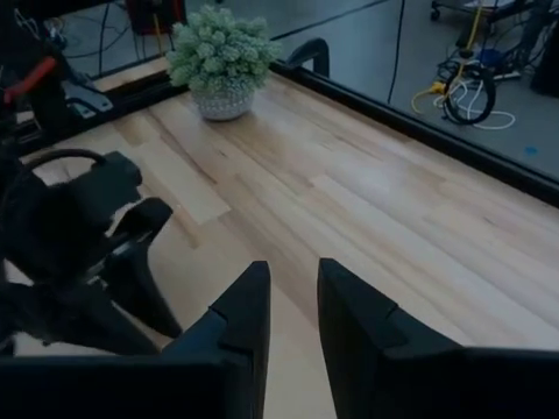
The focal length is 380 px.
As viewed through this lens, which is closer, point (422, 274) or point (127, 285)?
point (127, 285)

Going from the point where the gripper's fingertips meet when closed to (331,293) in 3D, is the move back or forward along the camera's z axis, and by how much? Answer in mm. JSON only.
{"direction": "back", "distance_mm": 24}

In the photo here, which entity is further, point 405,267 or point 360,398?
point 405,267

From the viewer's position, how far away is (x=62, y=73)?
52.0 cm

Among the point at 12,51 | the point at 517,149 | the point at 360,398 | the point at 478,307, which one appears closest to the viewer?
the point at 360,398

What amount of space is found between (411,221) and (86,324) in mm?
312

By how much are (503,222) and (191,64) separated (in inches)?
16.04

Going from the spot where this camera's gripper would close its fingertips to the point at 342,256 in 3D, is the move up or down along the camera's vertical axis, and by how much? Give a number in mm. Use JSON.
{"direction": "down", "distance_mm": 26}

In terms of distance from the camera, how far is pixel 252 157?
0.50 m

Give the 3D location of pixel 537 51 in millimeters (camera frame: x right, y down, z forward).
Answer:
(1501, -923, 2333)

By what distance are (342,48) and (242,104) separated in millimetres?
2658

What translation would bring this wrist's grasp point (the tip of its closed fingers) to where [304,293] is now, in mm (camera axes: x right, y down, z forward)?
(20, 56, 231)

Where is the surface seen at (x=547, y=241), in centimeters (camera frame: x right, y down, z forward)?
(24.8, 3.0, 37.1)

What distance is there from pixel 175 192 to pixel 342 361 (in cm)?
40.2

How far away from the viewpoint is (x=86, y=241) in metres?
0.24

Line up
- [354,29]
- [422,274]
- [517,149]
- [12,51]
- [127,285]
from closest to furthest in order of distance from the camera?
[127,285] < [422,274] < [12,51] < [517,149] < [354,29]

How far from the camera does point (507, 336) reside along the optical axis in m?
0.30

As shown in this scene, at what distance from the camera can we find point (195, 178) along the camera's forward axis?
471mm

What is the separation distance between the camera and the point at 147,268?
287mm

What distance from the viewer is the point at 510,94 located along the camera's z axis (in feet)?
7.21

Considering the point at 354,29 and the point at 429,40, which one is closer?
the point at 429,40

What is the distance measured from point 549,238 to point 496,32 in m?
2.86

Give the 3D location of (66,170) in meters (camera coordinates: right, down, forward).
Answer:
(-0.294, -0.054, 0.501)

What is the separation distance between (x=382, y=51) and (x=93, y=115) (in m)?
2.67

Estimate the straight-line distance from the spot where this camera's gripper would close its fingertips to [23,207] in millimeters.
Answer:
207

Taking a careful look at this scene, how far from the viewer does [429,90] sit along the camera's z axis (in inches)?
91.00

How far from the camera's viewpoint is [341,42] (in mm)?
2999
